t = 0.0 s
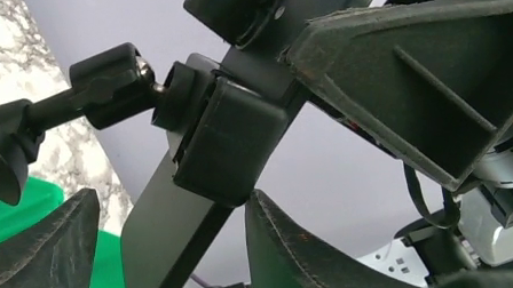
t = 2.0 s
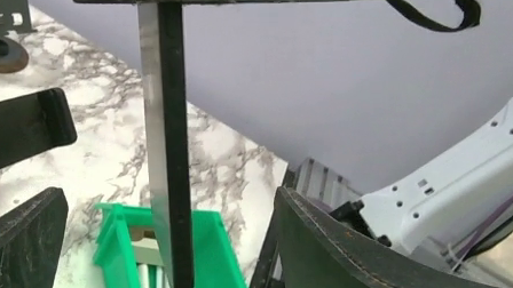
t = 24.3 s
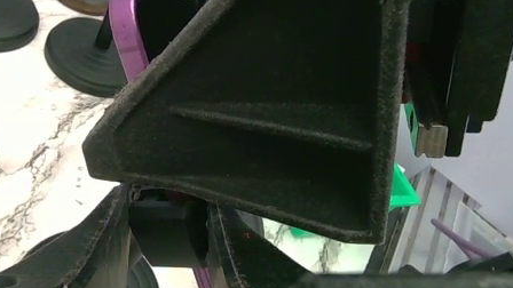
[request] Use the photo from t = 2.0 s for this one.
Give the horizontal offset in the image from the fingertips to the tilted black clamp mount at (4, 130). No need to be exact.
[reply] 0.10 meters left
